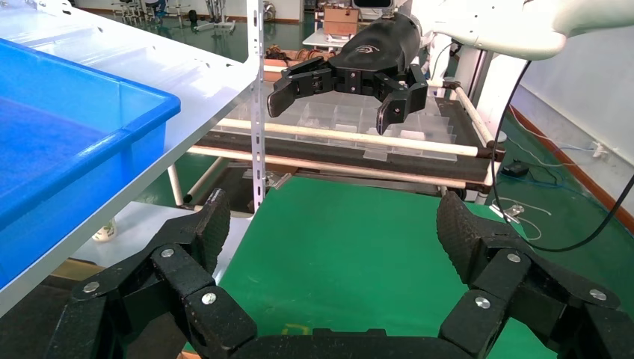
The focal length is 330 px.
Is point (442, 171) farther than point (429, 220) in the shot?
Yes

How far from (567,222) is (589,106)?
0.90 m

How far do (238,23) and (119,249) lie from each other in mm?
4547

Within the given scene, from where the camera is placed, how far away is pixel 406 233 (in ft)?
2.17

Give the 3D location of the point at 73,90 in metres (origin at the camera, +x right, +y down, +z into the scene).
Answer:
(-0.260, -0.099, 0.343)

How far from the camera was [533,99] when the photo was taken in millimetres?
2828

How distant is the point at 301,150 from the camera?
0.95 metres

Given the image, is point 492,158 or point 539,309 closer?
point 539,309

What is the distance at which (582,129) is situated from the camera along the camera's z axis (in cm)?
227.2

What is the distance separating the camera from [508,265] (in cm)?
10.1

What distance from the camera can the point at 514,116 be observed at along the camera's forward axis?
3.09 m

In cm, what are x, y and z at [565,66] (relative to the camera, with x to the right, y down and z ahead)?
(190.2, -89.5, 247.2)

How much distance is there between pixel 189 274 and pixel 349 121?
0.99 m

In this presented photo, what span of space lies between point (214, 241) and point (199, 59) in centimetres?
50.8

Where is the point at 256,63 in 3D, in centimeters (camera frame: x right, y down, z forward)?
(-10.7, -21.0, 56.9)

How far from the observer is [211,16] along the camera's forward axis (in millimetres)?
4405

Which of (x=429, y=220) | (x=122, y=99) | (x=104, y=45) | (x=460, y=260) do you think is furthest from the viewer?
(x=429, y=220)

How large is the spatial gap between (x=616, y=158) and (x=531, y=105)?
0.98 metres

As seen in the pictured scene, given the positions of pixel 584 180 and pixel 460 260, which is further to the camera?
pixel 584 180

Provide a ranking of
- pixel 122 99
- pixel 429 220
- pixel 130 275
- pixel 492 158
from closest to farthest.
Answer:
pixel 130 275
pixel 122 99
pixel 429 220
pixel 492 158

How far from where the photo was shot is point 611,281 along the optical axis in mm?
1615

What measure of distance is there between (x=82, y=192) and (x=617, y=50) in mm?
2892

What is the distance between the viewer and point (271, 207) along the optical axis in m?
0.70
